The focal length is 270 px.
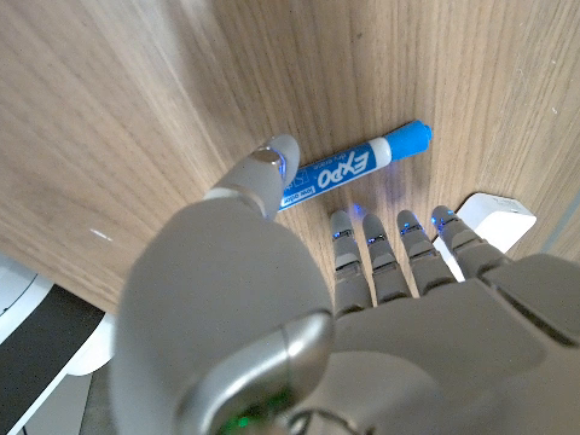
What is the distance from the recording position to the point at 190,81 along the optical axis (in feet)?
0.413

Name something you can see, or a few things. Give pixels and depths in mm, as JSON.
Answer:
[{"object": "blue marker", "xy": [352, 163], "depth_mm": 156}]

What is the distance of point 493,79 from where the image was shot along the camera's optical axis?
15.5cm

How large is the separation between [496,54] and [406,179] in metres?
0.083

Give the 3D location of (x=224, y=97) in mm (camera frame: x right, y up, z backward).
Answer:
(-30, 52, -133)

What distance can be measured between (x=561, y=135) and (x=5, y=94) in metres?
0.341

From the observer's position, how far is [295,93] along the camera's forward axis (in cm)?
13.8

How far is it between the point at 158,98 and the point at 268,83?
0.049m

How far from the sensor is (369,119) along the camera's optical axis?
0.155 meters

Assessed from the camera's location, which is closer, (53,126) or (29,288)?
(53,126)

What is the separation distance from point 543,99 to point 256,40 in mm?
199

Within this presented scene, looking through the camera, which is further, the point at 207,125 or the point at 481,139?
the point at 481,139

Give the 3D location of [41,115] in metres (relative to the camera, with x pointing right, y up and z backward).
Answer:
(-0.100, 0.038, -0.124)

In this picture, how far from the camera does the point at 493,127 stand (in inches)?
7.00

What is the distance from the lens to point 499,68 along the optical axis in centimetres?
15.1

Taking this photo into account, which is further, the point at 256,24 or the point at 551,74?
the point at 551,74

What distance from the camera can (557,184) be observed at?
0.239m

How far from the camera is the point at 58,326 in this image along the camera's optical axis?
1.365 ft
